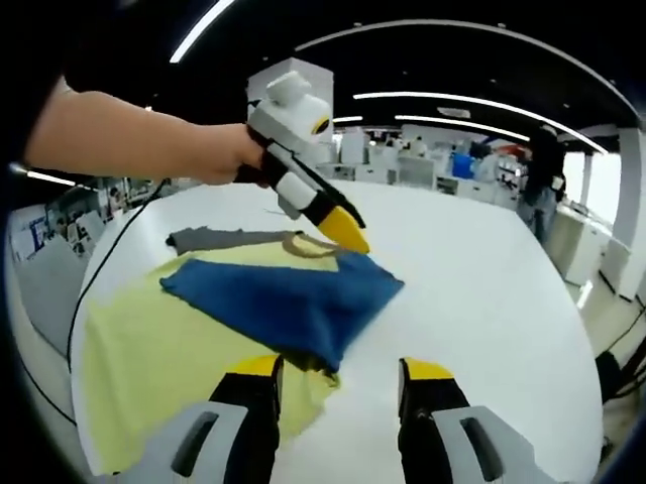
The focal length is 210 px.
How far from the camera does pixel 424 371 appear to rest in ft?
0.273

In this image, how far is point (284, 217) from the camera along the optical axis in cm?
51.0

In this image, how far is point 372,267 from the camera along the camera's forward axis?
0.284 m

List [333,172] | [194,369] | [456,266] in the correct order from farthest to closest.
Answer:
[333,172] > [456,266] > [194,369]

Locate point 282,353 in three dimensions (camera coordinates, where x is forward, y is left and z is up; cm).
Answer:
(16.6, 4.4, -8.2)

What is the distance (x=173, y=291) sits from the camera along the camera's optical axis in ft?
0.760

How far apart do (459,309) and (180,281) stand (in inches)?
14.53

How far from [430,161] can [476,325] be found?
6.845ft

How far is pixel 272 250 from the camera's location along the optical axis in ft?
1.105

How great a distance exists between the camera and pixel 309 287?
0.241 m

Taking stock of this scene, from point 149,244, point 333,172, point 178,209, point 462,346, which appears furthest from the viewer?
point 333,172

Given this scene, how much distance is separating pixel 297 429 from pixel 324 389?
0.123 ft

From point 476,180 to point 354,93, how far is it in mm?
4048

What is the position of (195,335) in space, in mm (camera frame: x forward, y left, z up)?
(174, 142, -79)

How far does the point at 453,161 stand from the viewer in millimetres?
1825

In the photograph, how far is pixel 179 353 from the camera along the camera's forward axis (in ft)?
0.494

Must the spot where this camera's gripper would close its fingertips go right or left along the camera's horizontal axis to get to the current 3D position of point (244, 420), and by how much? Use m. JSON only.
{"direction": "left", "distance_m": 0.041}

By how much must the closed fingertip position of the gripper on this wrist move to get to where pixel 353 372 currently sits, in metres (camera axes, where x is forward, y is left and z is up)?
(0.022, -0.004, -0.035)

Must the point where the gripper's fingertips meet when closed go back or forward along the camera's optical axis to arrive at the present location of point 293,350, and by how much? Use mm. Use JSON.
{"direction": "forward", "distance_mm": 41}

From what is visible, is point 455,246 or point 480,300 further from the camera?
point 455,246

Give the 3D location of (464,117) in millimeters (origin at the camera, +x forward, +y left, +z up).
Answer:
(4259, -3718, 3994)

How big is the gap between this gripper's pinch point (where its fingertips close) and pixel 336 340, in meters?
0.044

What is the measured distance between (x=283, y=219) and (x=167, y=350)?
0.397 metres

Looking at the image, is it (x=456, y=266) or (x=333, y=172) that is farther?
(x=333, y=172)

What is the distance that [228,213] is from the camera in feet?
1.916

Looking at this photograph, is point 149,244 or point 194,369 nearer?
point 194,369

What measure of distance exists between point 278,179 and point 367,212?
38.4 cm
